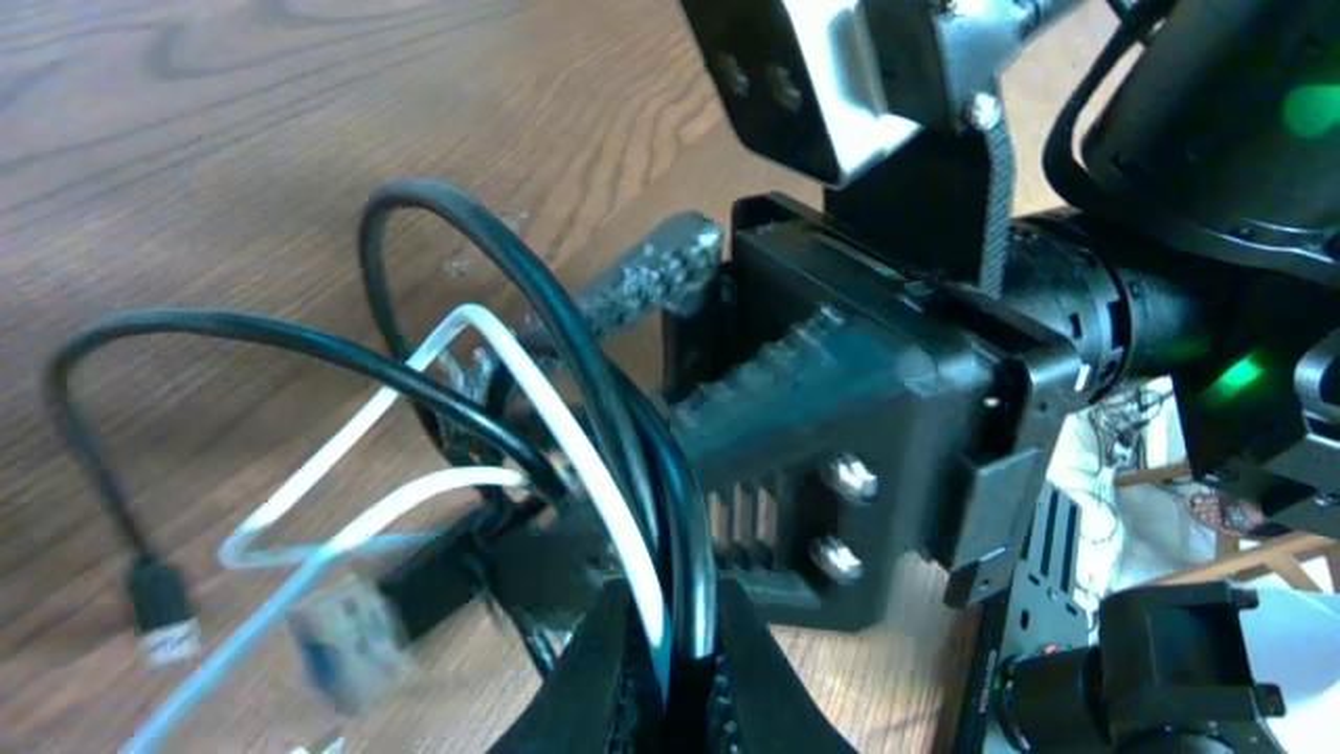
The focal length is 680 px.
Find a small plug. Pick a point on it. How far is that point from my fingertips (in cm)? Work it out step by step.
Where the fingertips would meet: at (668, 618), depth ≈ 9.5 cm
Small plug: at (155, 585), depth ≈ 28.7 cm
Forward = object depth - fingertip depth = 28.7 - 9.5 = 19.2 cm
Right of the fingertips ≈ -22.1 cm
Down from the fingertips ≈ 5.5 cm
Distance = sqrt(forward^2 + right^2 + down^2) = sqrt(19.2^2 + (-22.1)^2 + 5.5^2) = 29.8 cm
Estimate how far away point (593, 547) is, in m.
0.117
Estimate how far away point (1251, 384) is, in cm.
17.2
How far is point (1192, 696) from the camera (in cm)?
30.5
